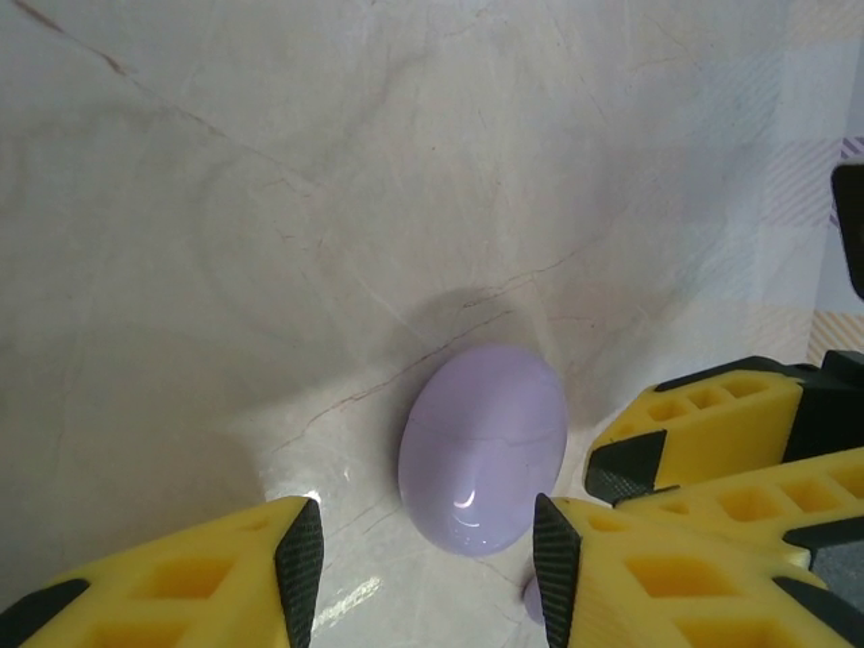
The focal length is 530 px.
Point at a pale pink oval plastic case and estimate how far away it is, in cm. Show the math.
Pixel: (483, 439)
Edges: (448, 549), (516, 347)
Size in the image = √((516 − 448)² + (549 − 347)²) = 213 px
Physical size ≈ 4.7 cm
Distance from the camera = focal length × physical size ÷ size in the image = 530 × 4.7 ÷ 213 = 11.7 cm
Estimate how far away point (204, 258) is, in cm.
8.1
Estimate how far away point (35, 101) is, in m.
0.06
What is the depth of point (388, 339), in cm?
11.2
